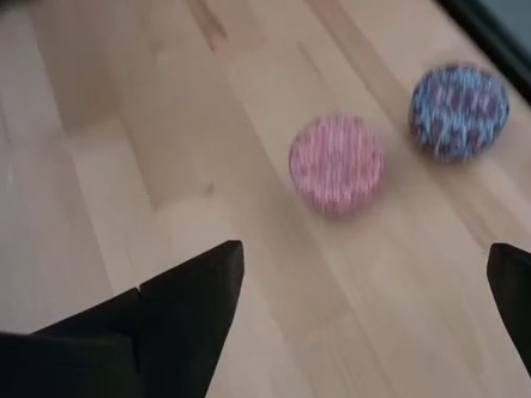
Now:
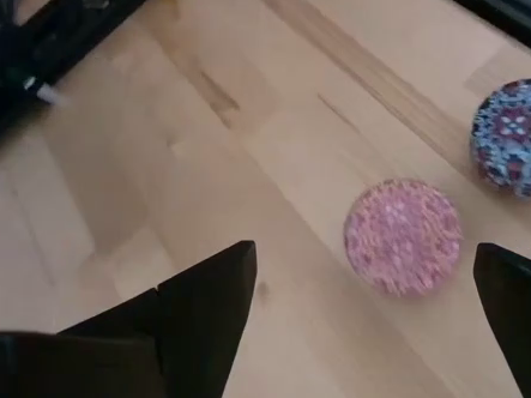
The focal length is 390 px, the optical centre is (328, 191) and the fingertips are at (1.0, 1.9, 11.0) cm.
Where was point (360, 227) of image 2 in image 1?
[304, 146]
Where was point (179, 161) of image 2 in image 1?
[160, 67]
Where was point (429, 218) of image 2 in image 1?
[361, 148]
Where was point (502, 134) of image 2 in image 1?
[434, 101]
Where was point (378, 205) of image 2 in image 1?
[323, 132]
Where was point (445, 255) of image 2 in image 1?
[366, 180]
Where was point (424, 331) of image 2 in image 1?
[336, 244]
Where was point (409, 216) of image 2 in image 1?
[346, 144]
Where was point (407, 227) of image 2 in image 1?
[342, 152]
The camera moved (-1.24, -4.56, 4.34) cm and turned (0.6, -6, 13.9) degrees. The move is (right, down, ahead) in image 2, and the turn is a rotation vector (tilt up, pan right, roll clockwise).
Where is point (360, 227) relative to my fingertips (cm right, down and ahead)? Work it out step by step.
In image 1: (304, 146)
Lens distortion: small
Corrected for the turn = (304, 146) rotated by (-0.6, 6, -13.9) degrees = (335, 152)
Parallax in y = 152 - 227 = -75 px
Pixels from centre = 152 - 191 = -39 px
Depth = (focal length * move down - pixels from centre * move ahead) / parallax = (390 * (-4.56) - (-39) * 4.34) / (-75) = (-1778.4 - (-169.26)) / (-75) = -1609.14 / (-75) = 21.5 cm
Right of the camera = (x - centre x) * depth / focal length = (360 - 328) * 21.5 / 390 = 1.8 cm
Down from the camera = (y - centre y) * depth / focal length = (227 - 191) * 21.5 / 390 = 2.0 cm
From the fingertips = (right, down, depth) - fingertips = (1.8, 2.0, 21.5) - (1.0, 1.9, 11.0) = (0.8, 0.1, 10.5) cm
Would the fingertips close on that exact spot? no
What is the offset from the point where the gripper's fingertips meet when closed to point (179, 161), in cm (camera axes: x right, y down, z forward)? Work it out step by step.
In image 1: (160, 67)
Lens distortion: small
Corrected for the turn = (160, 67) rotated by (-0.6, 6, -13.9) degrees = (184, 114)
Parallax in y = 114 - 161 = -47 px
Pixels from centre = 114 - 191 = -77 px
Depth = (focal length * move down - pixels from centre * move ahead) / parallax = (390 * (-4.56) - (-77) * 4.34) / (-47) = (-1778.4 - (-334.18)) / (-47) = -1444.22 / (-47) = 30.7 cm
Right of the camera = (x - centre x) * depth / focal length = (179 - 328) * 30.7 / 390 = -11.7 cm
Down from the camera = (y - centre y) * depth / focal length = (161 - 191) * 30.7 / 390 = -2.4 cm
From the fingertips = (right, down, depth) - fingertips = (-11.7, -2.4, 30.7) - (1.0, 1.9, 11.0) = (-12.7, -4.3, 19.7) cm
Would the fingertips close on that exact spot? no
